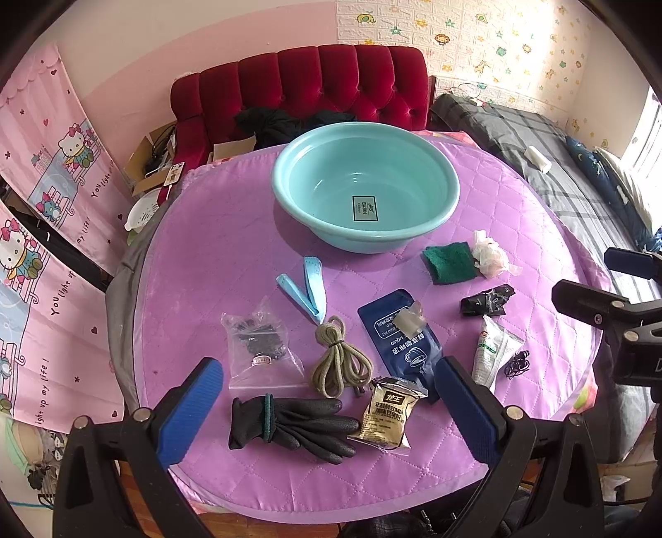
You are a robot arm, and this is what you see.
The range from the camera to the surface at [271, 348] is 314 millimeters.
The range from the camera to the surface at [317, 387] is 284 millimeters.
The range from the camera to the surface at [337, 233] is 279 millimeters.
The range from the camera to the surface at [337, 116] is 939 millimeters.
